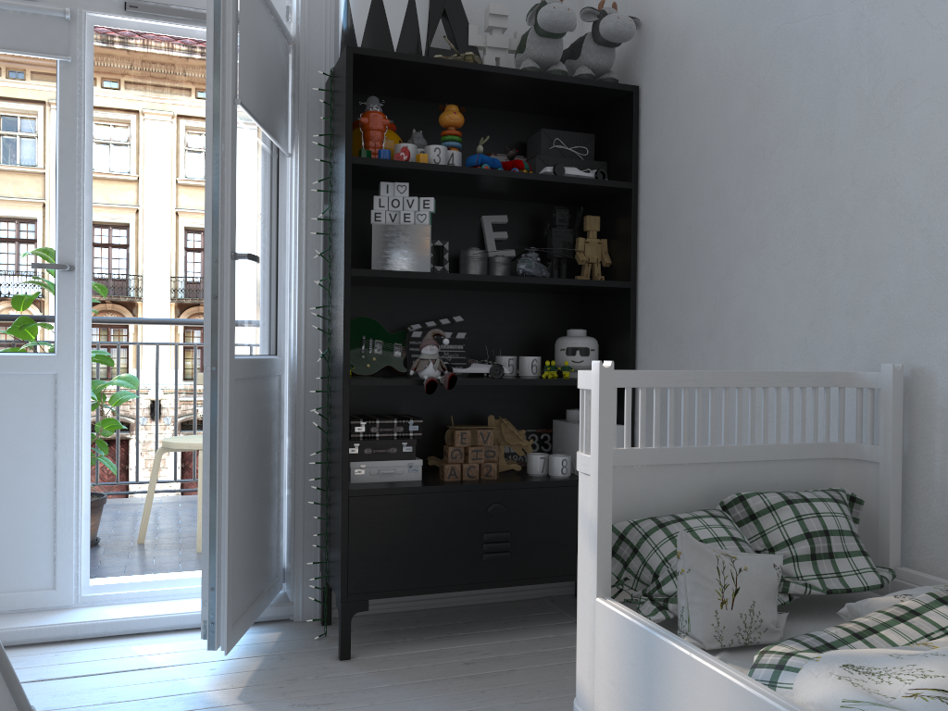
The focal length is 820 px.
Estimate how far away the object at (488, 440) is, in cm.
261.7
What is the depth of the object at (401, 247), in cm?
239.7
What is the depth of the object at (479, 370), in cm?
248.1
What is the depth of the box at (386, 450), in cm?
245.5
